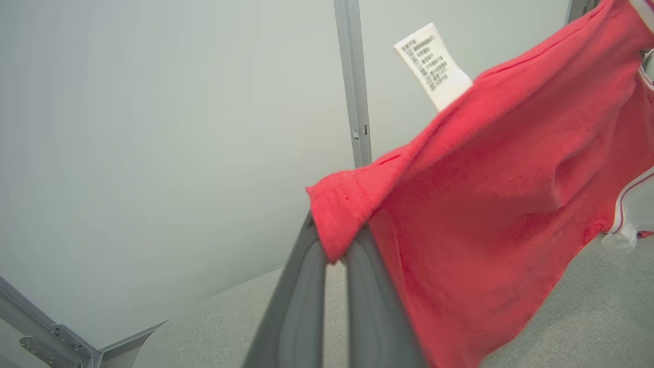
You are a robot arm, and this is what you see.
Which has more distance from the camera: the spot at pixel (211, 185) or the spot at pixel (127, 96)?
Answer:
spot at pixel (211, 185)
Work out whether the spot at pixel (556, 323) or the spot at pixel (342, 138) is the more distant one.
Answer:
spot at pixel (342, 138)
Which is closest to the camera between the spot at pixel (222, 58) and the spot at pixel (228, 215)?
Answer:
spot at pixel (222, 58)
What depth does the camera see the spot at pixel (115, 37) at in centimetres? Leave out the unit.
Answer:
41.0
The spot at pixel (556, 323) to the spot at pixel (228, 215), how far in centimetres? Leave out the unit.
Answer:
70.1
